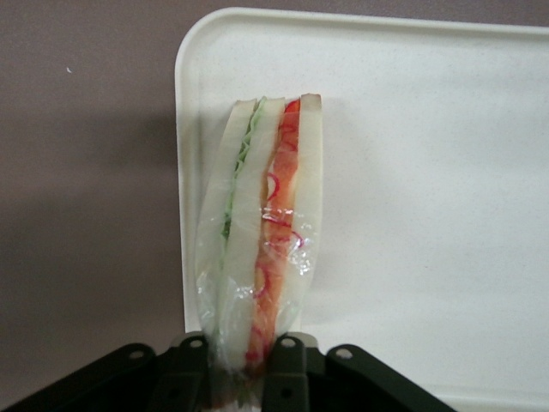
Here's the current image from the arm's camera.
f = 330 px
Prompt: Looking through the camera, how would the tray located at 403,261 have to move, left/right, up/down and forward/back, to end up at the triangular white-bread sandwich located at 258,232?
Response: 3.7 inches to the left, 1.0 inches up, 3.4 inches back

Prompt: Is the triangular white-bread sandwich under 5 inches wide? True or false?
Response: True

